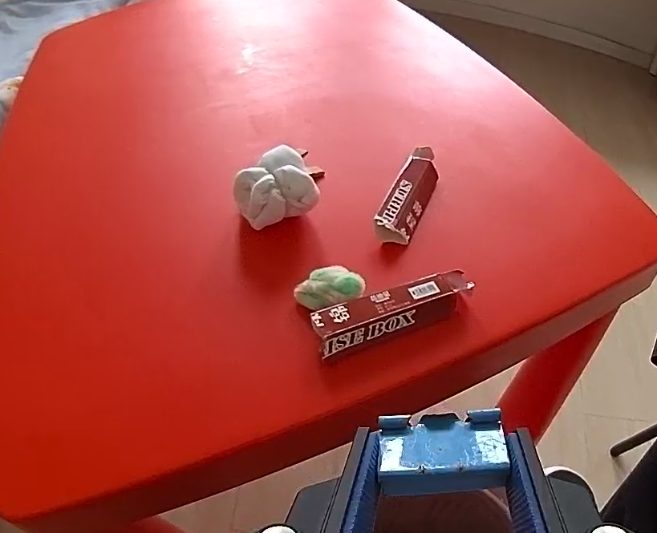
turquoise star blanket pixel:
not visible
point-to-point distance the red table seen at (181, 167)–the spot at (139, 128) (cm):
8.6
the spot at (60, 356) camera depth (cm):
26.1
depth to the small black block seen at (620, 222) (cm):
no small black block in this image
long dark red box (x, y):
(391, 317)
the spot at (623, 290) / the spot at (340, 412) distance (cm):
22.8
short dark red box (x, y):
(406, 197)
